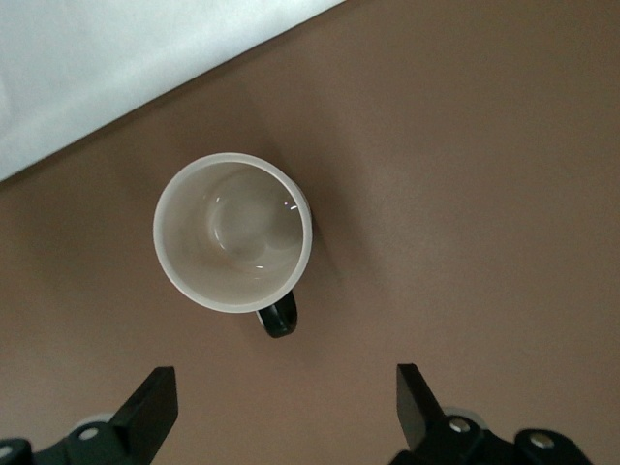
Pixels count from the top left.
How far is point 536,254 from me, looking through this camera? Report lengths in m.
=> 0.294 metres
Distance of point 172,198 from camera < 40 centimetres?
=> yes
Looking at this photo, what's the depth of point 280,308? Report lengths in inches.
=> 9.5 inches
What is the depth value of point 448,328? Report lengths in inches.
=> 12.0 inches
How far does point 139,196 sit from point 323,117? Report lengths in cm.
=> 16.2 centimetres
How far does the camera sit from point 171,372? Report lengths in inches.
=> 5.8 inches
